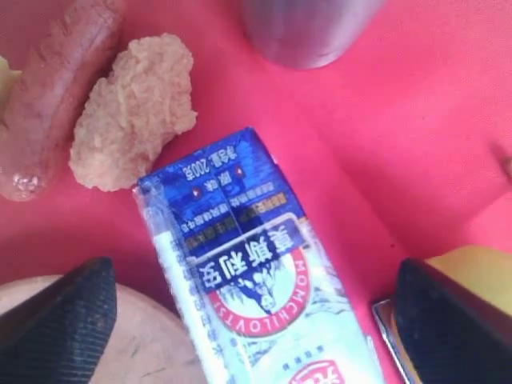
Input: For a student exercise: find the displacement, in the gripper frame, from the fingertips to the milk carton located at (241,256). I need it in cm.
Output: 0.6 to the left; 0.7 up; 0.7 forward
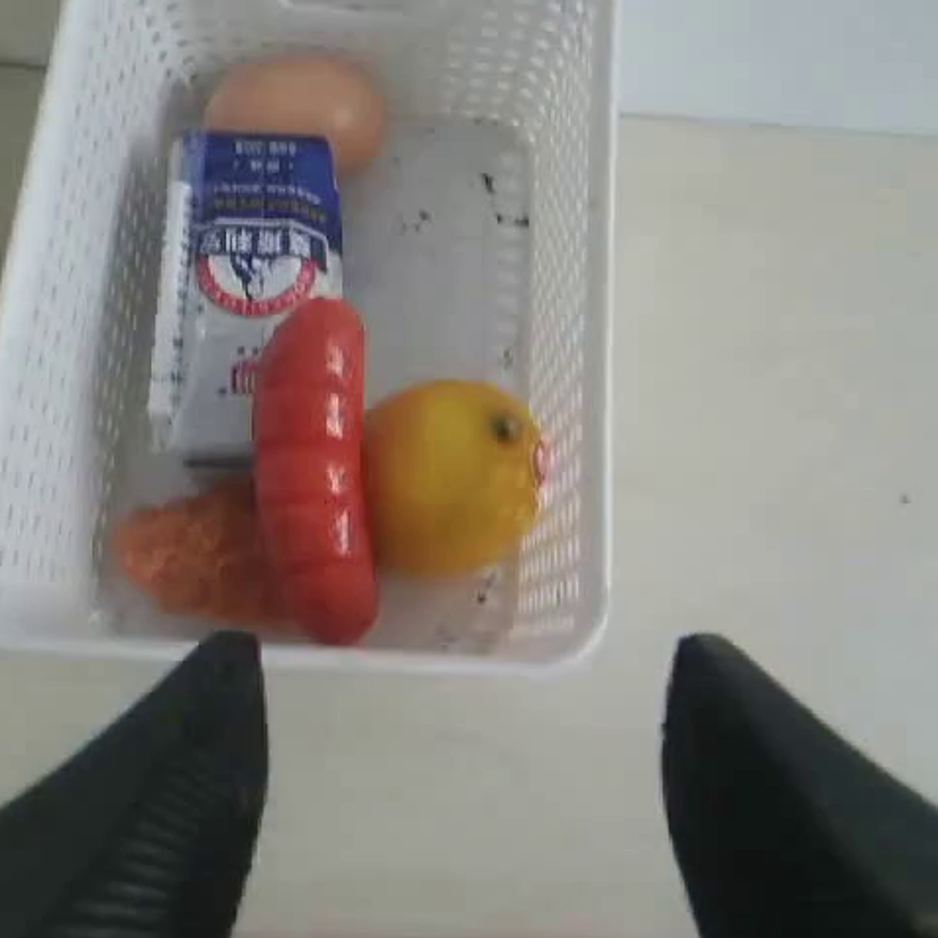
Input: For a student exercise: find the displacement, in the gripper frame, from the fingertips to the egg. I need it in cm.
Output: 5.1 to the left; 6.4 up; 21.8 forward
